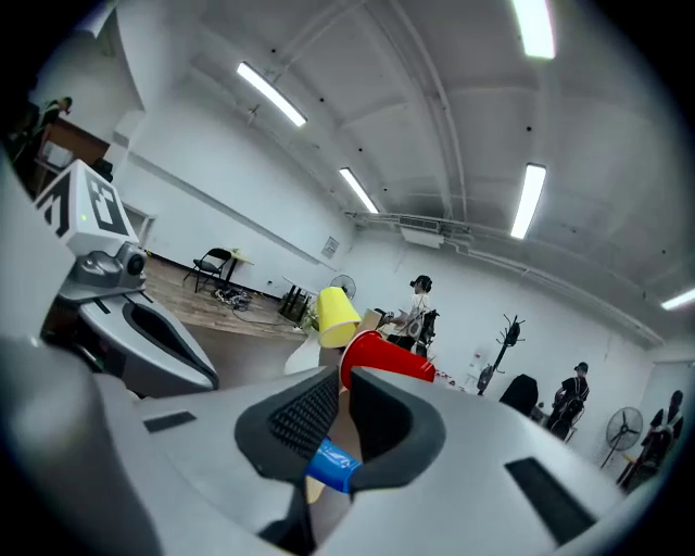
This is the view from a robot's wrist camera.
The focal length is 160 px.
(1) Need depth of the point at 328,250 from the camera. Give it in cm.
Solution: 446.4 cm
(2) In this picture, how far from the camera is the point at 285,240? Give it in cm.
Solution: 356.1 cm
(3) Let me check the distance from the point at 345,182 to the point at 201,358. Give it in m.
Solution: 3.998 m
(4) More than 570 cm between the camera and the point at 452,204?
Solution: no
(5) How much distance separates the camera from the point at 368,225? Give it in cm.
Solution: 476.5 cm
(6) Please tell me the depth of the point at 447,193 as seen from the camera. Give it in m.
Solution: 2.245 m
